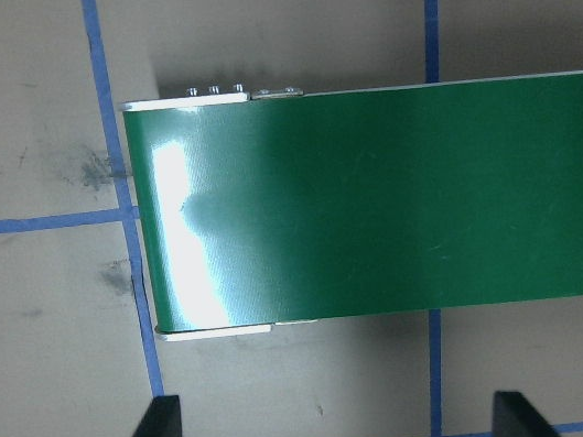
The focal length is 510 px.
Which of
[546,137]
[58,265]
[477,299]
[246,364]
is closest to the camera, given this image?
[546,137]

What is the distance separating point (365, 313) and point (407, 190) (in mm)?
90

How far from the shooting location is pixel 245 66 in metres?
0.376

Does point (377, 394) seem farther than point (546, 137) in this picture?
Yes

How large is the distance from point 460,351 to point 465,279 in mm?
120

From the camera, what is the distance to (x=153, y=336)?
0.430 metres

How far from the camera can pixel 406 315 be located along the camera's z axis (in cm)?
43.2

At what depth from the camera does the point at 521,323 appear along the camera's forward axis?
0.438 m

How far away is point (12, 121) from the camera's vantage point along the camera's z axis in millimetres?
381

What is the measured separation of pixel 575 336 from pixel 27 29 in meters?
0.504

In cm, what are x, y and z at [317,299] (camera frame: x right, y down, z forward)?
(1.8, 5.7, 35.3)

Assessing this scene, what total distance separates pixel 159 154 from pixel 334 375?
247mm

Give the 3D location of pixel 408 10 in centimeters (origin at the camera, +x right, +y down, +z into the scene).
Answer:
(8.5, -15.1, 36.9)

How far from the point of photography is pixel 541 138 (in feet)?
1.091

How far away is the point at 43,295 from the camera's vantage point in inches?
16.44

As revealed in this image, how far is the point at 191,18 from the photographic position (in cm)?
36.6

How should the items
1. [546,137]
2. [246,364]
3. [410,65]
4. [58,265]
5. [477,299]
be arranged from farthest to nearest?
[246,364]
[58,265]
[410,65]
[477,299]
[546,137]

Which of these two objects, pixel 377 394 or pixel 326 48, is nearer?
pixel 326 48

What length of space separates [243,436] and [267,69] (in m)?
0.318

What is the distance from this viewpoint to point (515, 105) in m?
0.326

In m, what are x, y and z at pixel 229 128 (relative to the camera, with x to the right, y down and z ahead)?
(-0.039, -0.057, 0.323)

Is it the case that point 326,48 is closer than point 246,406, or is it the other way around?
point 326,48

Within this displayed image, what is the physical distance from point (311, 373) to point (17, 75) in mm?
332
